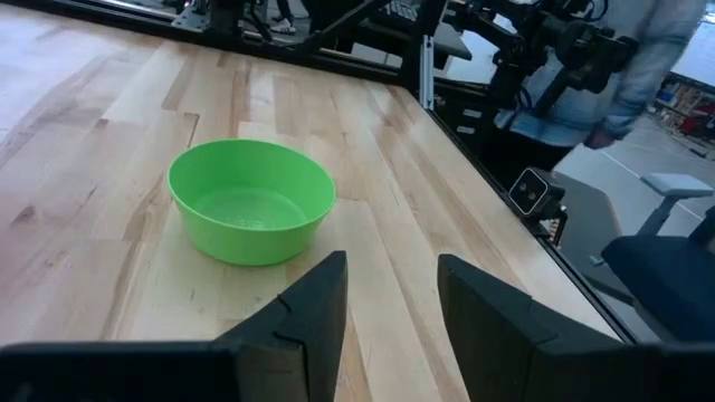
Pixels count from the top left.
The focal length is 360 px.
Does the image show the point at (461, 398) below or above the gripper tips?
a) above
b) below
b
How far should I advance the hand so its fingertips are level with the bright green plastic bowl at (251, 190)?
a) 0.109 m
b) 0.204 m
b
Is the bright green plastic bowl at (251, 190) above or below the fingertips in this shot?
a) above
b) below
a
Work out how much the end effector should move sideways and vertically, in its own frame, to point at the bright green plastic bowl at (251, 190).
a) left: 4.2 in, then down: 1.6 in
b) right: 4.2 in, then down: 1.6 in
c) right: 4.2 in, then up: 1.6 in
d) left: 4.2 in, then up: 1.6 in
a
